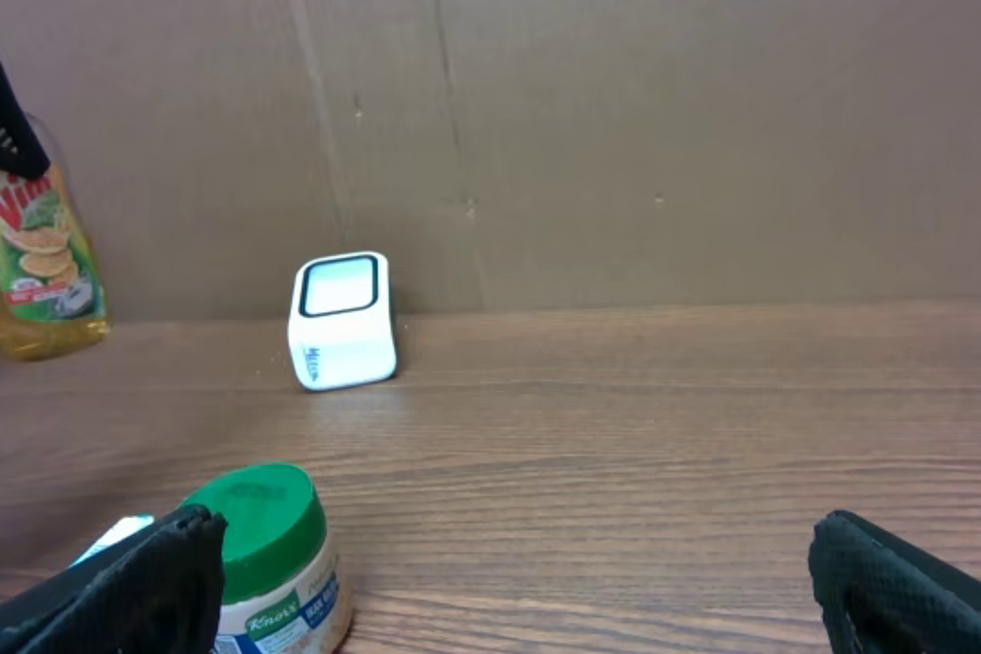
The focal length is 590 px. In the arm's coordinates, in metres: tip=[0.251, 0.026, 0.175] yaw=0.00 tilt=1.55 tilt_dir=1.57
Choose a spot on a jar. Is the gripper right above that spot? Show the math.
Jar: pixel (286, 611)
Going straight down, the gripper lands: below the image
Error right in the image ≈ -0.124 m
Error up in the image ≈ 0.107 m
Image right, in the arm's axes = (cos(yaw), sin(yaw)) = (cos(0.00), sin(0.00)) = (1.000, 0.000)
Image up, in the arm's axes = (-sin(yaw), cos(yaw)) = (0.000, 1.000)
Move = error right × image right + error up × image up = -0.124 × (1.000, 0.000) + 0.107 × (0.000, 1.000) = (-0.124, 0.107) m
New position = tip + move = (0.251, 0.026) + (-0.124, 0.107) = (0.127, 0.133) m
Length of the move = √((-0.124)² + 0.107²) = 0.164 m
Lined up (within 0.02 m)? 0.164 ≥ 0.02, so no
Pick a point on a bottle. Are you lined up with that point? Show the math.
Bottle: pixel (26, 266)
Going straight down, the gripper lands: below the image
Error right in the image ≈ -0.283 m
Error up in the image ≈ 0.231 m
Image right, in the arm's axes = (cos(yaw), sin(yaw)) = (cos(0.00), sin(0.00)) = (1.000, 0.000)
Image up, in the arm's axes = (-sin(yaw), cos(yaw)) = (0.000, 1.000)
Move = error right × image right + error up × image up = -0.283 × (1.000, 0.000) + 0.231 × (0.000, 1.000) = (-0.283, 0.231) m
New position = tip + move = (0.251, 0.026) + (-0.283, 0.231) = (-0.032, 0.257) m
Length of the move = √((-0.283)² + 0.231²) = 0.365 m
Lined up (within 0.02 m)? 0.365 ≥ 0.02, so no
